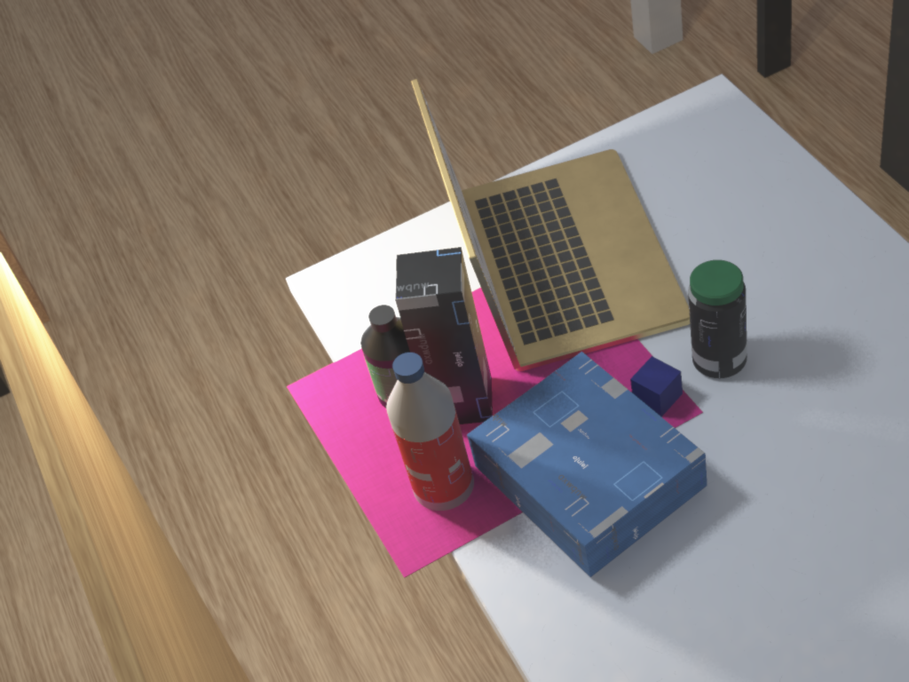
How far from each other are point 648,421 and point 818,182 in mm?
471

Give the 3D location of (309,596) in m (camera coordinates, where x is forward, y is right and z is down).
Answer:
(2.516, -0.258, 0.454)

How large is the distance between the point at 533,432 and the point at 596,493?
4.21 inches

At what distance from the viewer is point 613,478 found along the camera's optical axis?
146.8cm

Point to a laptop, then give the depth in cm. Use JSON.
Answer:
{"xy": [564, 256], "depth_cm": 175.4}

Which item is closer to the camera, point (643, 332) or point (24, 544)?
point (643, 332)

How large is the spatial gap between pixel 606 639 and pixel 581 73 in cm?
213.9

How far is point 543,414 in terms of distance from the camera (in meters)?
1.537

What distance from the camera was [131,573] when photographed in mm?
1346

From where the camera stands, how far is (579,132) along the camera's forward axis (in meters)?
3.202

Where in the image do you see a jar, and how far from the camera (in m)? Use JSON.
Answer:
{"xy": [718, 319], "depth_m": 1.524}

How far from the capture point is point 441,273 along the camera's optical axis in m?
1.477

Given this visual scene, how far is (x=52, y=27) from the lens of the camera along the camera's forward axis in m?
3.838

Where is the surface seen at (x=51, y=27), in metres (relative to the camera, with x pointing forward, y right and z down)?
(3.839, -1.096, -0.852)

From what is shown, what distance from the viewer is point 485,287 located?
60.77 inches

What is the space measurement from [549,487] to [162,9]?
8.870ft

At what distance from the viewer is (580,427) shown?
1517mm

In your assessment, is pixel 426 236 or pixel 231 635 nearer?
pixel 426 236

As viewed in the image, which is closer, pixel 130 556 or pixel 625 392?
pixel 130 556
